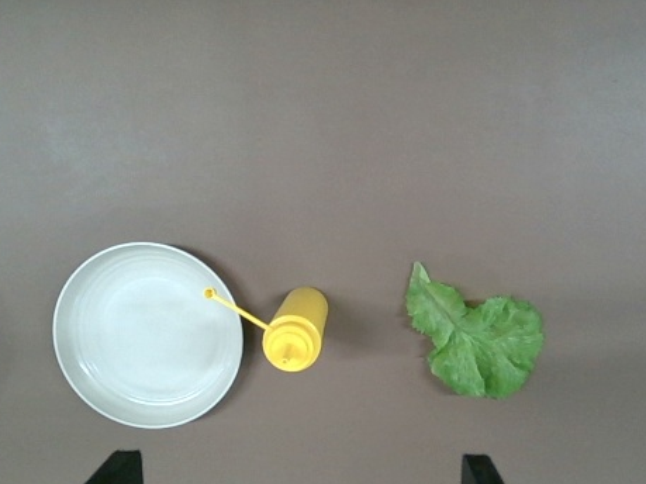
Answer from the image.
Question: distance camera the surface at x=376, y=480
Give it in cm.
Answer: 58.9cm

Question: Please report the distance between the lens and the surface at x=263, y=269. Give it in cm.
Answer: 57.6cm

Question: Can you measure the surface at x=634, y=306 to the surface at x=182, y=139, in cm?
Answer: 50.3cm

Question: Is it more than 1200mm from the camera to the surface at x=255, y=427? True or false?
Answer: false

